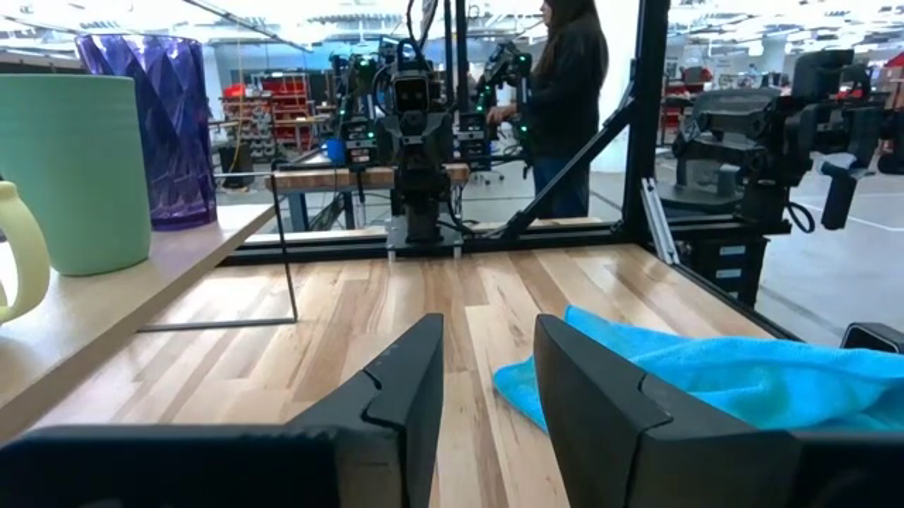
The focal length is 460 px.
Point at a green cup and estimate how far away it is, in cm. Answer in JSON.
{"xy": [71, 138], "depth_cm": 27.4}
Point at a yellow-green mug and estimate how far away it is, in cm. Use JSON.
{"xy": [36, 251], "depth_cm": 18.7}
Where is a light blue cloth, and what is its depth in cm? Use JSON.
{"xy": [788, 385], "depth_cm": 35.5}
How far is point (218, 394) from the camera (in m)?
0.419
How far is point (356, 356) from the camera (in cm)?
47.6
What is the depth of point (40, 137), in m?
0.267
